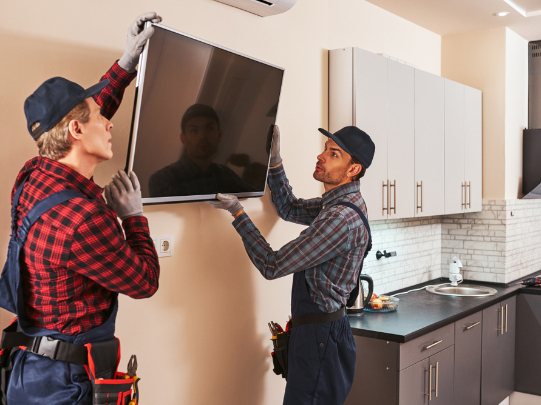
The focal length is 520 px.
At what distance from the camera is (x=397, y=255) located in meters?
3.89

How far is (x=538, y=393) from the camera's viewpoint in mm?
4054

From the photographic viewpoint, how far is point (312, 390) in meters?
2.16

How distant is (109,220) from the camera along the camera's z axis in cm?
132

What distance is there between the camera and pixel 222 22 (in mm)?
2197

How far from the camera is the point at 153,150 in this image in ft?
5.68

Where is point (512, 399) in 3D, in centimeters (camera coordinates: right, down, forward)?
(191, 156, 413)

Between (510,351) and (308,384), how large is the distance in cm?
251

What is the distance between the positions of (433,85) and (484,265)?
5.46 feet

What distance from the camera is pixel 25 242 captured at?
1304 mm

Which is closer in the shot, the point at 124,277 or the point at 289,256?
the point at 124,277

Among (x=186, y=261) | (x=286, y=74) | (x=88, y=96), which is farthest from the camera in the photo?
(x=286, y=74)

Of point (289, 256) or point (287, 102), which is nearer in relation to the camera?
point (289, 256)

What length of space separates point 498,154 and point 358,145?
242 centimetres

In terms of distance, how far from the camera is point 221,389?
7.39 feet

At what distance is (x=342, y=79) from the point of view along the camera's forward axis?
280 cm

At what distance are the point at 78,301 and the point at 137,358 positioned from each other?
25.4 inches

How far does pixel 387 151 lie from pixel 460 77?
1.77m

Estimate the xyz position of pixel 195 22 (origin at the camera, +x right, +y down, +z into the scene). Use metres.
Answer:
(-0.30, -0.72, 2.08)

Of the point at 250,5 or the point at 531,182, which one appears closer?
the point at 250,5

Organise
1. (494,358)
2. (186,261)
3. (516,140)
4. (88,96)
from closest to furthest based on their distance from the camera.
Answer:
1. (88,96)
2. (186,261)
3. (494,358)
4. (516,140)

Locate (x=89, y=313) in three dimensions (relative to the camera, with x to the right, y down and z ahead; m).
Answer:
(-0.47, 0.29, 1.36)

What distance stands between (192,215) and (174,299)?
13.3 inches
